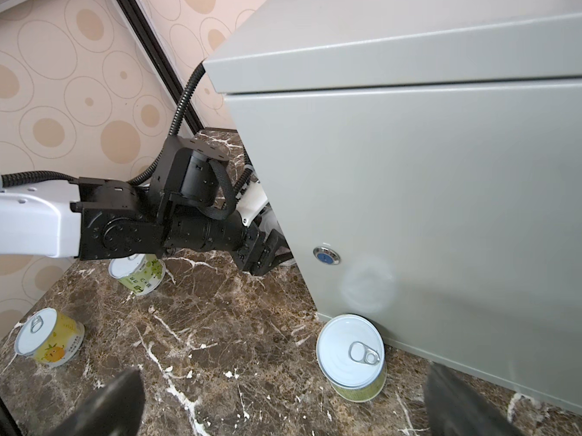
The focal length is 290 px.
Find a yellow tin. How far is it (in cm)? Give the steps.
Location: (48, 339)
Opposite edges: (24, 325), (76, 352)
Apparent size = sqrt((76 - 24)^2 + (352 - 325)^2) = 59 px
Actual size ≈ 9.5 cm
Depth = focal length * actual size / apparent size = 290 * 9.5 / 59 = 46.7 cm
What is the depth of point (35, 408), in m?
0.467
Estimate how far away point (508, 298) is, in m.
0.206
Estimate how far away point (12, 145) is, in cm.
59.5
